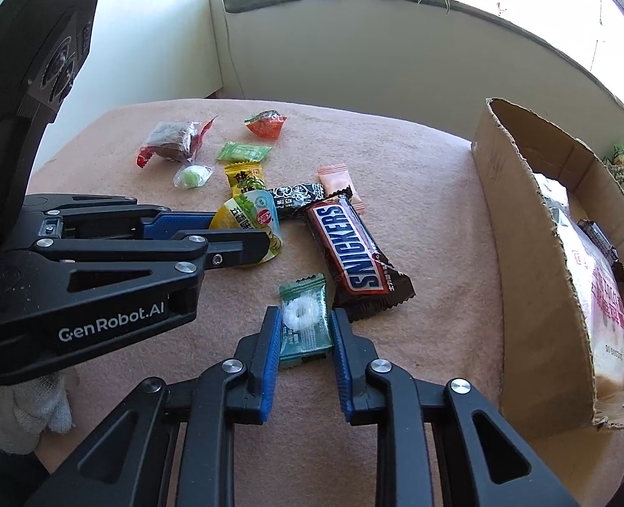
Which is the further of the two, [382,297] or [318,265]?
[318,265]

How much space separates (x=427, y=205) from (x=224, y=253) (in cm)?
14.0

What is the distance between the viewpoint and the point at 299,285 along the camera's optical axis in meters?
0.133

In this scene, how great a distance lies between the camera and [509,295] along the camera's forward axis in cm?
11.9

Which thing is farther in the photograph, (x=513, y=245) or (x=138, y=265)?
(x=513, y=245)

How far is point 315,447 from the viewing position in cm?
9.0

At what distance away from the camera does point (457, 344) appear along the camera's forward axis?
4.56 inches

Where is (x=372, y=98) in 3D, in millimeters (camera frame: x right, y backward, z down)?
(157, -575, -387)

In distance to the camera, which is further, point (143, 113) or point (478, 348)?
point (143, 113)

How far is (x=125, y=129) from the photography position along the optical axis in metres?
0.273

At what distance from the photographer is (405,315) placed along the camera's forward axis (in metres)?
0.128

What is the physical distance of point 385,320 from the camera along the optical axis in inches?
4.96

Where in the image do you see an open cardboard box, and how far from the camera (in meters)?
(529, 256), 0.099 meters

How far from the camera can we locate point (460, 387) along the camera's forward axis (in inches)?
2.53

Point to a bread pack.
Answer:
(603, 312)

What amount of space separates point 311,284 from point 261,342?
0.160 feet

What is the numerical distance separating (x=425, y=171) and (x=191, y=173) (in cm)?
18.5

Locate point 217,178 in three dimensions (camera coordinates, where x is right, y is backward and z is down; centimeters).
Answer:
(-7.4, -19.4, -5.9)

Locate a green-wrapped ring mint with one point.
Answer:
[305, 325]
